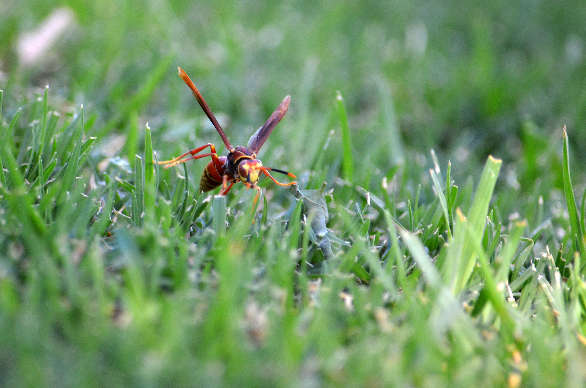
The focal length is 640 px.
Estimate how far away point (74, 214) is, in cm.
9.5
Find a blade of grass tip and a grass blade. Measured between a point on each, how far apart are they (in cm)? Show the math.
Blade of grass tip: pixel (477, 220), depth: about 9.7 cm
Grass blade: pixel (71, 167), depth: about 10.3 cm
Difference across the image: about 6.4 cm
Depth difference = 10.3 - 9.7 = 0.6 cm
Total distance = sqrt(difference across the image^2 + depth difference^2) = sqrt(6.4^2 + 0.6^2) = 6.4 cm
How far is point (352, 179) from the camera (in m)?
0.126
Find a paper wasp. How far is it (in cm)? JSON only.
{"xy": [236, 156], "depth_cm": 10.8}
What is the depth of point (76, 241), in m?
0.091
